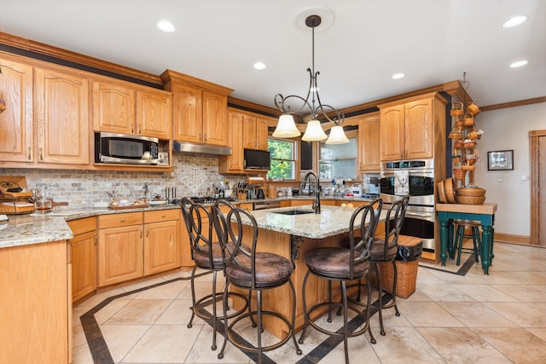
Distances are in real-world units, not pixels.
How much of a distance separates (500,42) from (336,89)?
6.32 ft

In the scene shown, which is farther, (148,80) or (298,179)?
(298,179)

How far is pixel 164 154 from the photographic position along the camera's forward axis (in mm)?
3480

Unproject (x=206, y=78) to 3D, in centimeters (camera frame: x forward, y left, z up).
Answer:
(361, 93, 144)

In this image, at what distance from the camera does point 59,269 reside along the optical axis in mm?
1481

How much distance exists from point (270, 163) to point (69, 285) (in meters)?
3.58

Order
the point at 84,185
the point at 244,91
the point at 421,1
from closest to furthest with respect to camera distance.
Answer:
the point at 421,1 → the point at 84,185 → the point at 244,91

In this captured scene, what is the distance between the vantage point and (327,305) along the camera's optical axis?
216cm

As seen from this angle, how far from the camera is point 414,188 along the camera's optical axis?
3.83 metres

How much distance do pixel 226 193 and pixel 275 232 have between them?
2398 millimetres

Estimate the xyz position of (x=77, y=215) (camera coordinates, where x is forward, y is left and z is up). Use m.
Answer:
(2.42, 1.82, -0.31)

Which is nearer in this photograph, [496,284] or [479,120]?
[496,284]

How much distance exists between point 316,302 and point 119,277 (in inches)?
84.8

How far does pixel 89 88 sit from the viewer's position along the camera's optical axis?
9.47 feet

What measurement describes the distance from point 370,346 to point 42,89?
3.75 m

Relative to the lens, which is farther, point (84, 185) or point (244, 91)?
point (244, 91)

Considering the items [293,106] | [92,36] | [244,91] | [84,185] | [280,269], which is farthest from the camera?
[293,106]

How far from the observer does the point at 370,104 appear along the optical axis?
4691 mm

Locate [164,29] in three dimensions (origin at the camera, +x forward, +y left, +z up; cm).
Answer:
(246, 103, 145)

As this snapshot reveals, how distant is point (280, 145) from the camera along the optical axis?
536 centimetres

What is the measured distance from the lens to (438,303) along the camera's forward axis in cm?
248

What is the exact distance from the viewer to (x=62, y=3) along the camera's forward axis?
2.12 meters

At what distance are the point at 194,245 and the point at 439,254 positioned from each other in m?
3.48
